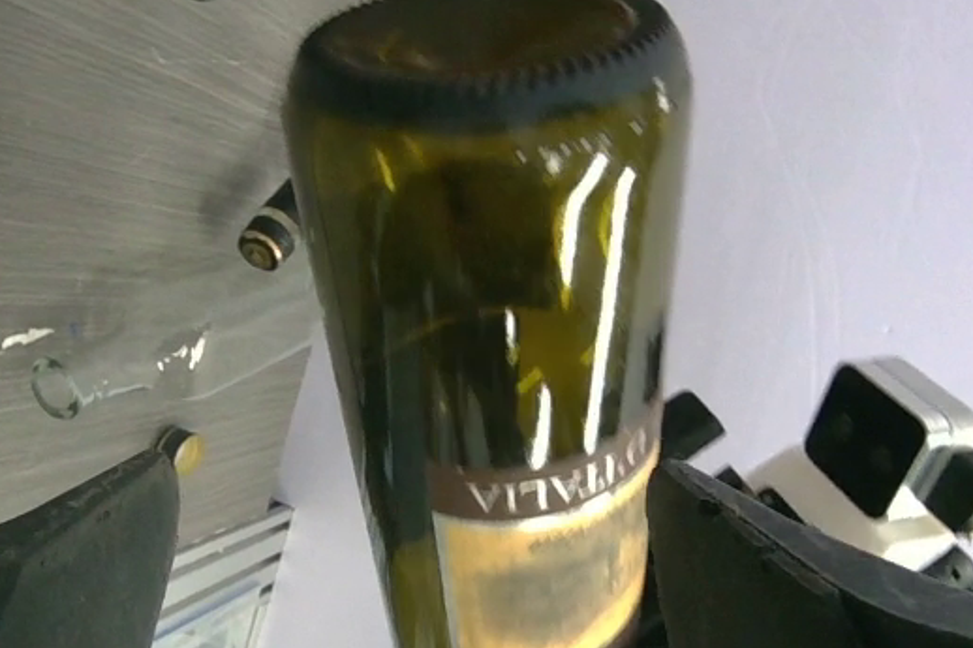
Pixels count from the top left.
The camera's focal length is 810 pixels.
What is the lateral distance, with direction, from the gripper tips to the bottle at pixel <485, 104>, in centimeters? -> 1.2 cm right.
how far is the hand from the label at pixel <541, 528> at the finger tips
Measure in centimeters. -> Approximately 3.7 cm.
Give me the range from the camera to the bottle at pixel <485, 104>. Measure in centimeters. -> Approximately 12.1 cm.
